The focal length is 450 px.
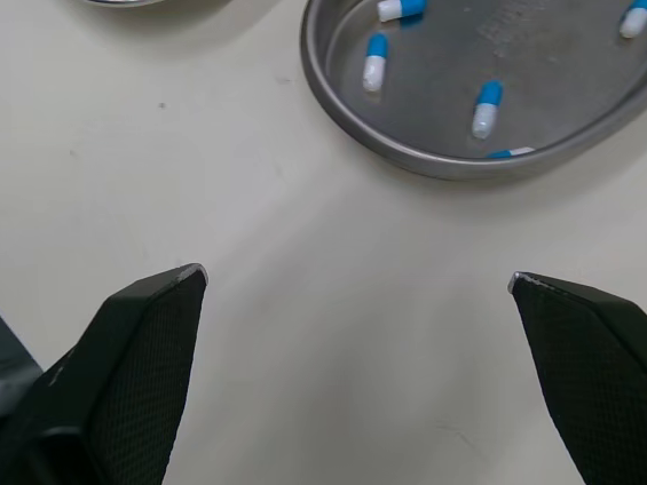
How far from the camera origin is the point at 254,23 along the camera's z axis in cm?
19.2

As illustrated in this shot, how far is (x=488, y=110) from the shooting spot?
16.4 cm

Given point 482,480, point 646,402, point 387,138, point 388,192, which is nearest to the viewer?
point 646,402

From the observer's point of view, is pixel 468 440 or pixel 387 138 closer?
pixel 468 440

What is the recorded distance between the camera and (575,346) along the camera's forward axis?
0.076 meters

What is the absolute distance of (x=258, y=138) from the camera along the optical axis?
17.9 cm

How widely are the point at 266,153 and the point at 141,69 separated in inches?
2.74

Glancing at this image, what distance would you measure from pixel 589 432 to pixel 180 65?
0.191m

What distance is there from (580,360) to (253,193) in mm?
127

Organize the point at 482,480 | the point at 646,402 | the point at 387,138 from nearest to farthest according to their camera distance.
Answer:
1. the point at 646,402
2. the point at 482,480
3. the point at 387,138

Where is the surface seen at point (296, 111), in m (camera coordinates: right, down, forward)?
(-0.011, -0.053, 0.181)

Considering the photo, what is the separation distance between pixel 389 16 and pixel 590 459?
16.5cm

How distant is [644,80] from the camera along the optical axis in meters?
0.147

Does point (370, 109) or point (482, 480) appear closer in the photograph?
point (482, 480)

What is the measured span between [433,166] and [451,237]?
2.8 centimetres

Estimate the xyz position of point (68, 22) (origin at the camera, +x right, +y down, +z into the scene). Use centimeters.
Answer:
(-11.5, -9.9, 20.2)

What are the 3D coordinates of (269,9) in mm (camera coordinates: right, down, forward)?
(-23, -100, 192)

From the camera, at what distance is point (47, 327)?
170mm

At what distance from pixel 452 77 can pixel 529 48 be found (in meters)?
0.033

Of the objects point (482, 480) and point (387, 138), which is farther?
point (387, 138)

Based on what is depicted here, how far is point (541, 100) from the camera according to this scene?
0.169 metres

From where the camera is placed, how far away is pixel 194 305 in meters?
0.095

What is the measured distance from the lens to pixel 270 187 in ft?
0.569
